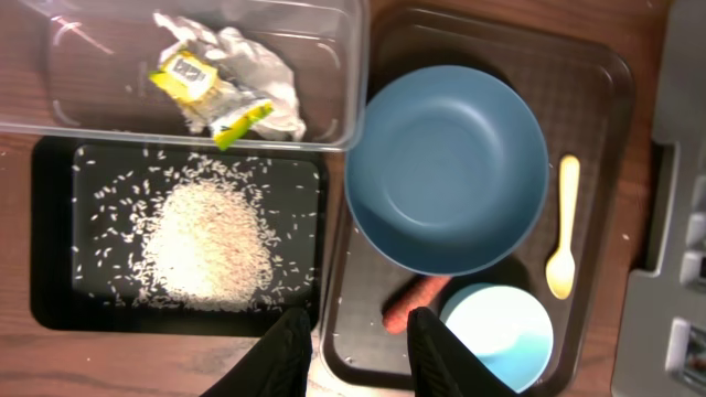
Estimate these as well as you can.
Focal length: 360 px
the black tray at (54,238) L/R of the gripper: Left
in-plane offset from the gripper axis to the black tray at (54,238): Left by 11.6 inches, then down by 4.6 inches
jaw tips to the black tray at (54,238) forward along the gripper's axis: 8.8 inches
